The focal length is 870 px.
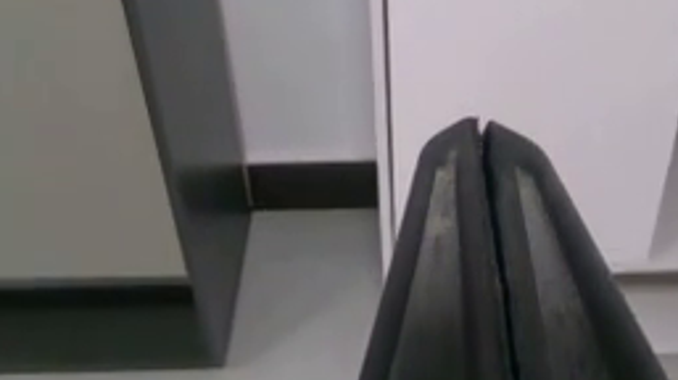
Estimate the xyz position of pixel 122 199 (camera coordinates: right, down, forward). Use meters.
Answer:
(-0.189, 0.007, 0.786)

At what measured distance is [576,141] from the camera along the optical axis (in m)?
0.73

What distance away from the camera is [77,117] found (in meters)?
0.73

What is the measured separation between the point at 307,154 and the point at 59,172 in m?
0.39

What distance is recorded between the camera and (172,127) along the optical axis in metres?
0.76

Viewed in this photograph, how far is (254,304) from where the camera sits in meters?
1.00

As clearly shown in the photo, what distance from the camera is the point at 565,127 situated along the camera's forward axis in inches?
28.48

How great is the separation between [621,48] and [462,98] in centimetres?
13.1

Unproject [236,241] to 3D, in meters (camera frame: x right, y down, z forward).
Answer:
(-0.118, 0.058, 1.022)

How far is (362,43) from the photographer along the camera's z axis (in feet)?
3.26

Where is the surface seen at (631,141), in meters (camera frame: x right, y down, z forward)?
(0.249, -0.042, 0.731)

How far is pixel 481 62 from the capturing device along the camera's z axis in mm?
687

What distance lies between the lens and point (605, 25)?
2.167 feet

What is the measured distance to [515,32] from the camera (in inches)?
26.35
